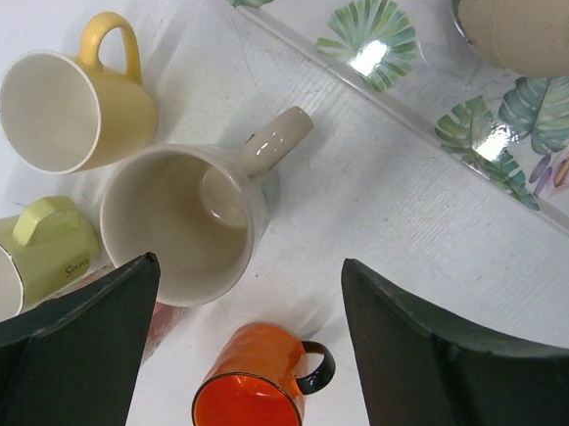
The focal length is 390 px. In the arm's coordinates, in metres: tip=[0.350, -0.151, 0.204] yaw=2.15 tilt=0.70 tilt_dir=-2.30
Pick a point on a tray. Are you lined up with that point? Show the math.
Tray: at (387, 36)
Spot straight below the gripper: (306, 196)
Offset right in the image ≈ 0.058 m
Offset up in the image ≈ 0.123 m
Image right, in the arm's axes = (cos(yaw), sin(yaw)) = (cos(2.15), sin(2.15)) = (-0.547, 0.837)
Image up, in the arm's axes = (-sin(yaw), cos(yaw)) = (-0.837, -0.547)
Move = offset right · image right + offset up · image up = 0.058 · (-0.547, 0.837) + 0.123 · (-0.837, -0.547) = (-0.135, -0.019) m
Target = tip + move = (0.350, -0.151) + (-0.135, -0.019) = (0.215, -0.170) m
Distance to move = √((-0.135)² + (-0.019)²) = 0.136 m
Lined up (within 0.02 m)? 0.136 ≥ 0.02, so no
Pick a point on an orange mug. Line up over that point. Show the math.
Orange mug: at (248, 402)
Spot straight below the gripper: (306, 196)
Offset right in the image ≈ -0.047 m
Offset up in the image ≈ -0.198 m
Image right, in the arm's axes = (cos(yaw), sin(yaw)) = (cos(2.15), sin(2.15)) = (-0.547, 0.837)
Image up, in the arm's axes = (-sin(yaw), cos(yaw)) = (-0.837, -0.547)
Move = offset right · image right + offset up · image up = -0.047 · (-0.547, 0.837) + (-0.198) · (-0.837, -0.547) = (0.191, 0.069) m
Target = tip + move = (0.350, -0.151) + (0.191, 0.069) = (0.541, -0.082) m
Distance to move = √(0.191² + 0.069²) = 0.203 m
Lined up before the move (within 0.02 m)? 0.203 ≥ 0.02, so no
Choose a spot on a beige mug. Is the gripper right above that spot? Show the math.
Beige mug: at (191, 205)
Spot straight below the gripper: (306, 196)
Offset right in the image ≈ -0.089 m
Offset up in the image ≈ -0.005 m
Image right, in the arm's axes = (cos(yaw), sin(yaw)) = (cos(2.15), sin(2.15)) = (-0.547, 0.837)
Image up, in the arm's axes = (-sin(yaw), cos(yaw)) = (-0.837, -0.547)
Move = offset right · image right + offset up · image up = -0.089 · (-0.547, 0.837) + (-0.005) · (-0.837, -0.547) = (0.053, -0.072) m
Target = tip + move = (0.350, -0.151) + (0.053, -0.072) = (0.403, -0.223) m
Distance to move = √(0.053² + (-0.072)²) = 0.089 m
Lined up (within 0.02 m)? 0.089 ≥ 0.02, so no
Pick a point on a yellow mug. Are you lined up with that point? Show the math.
Yellow mug: at (73, 115)
Spot straight below the gripper: (306, 196)
Offset right in the image ≈ -0.182 m
Offset up in the image ≈ 0.067 m
Image right, in the arm's axes = (cos(yaw), sin(yaw)) = (cos(2.15), sin(2.15)) = (-0.547, 0.837)
Image up, in the arm's axes = (-sin(yaw), cos(yaw)) = (-0.837, -0.547)
Move = offset right · image right + offset up · image up = -0.182 · (-0.547, 0.837) + 0.067 · (-0.837, -0.547) = (0.043, -0.189) m
Target = tip + move = (0.350, -0.151) + (0.043, -0.189) = (0.393, -0.340) m
Distance to move = √(0.043² + (-0.189)²) = 0.194 m
Lined up (within 0.02 m)? 0.194 ≥ 0.02, so no
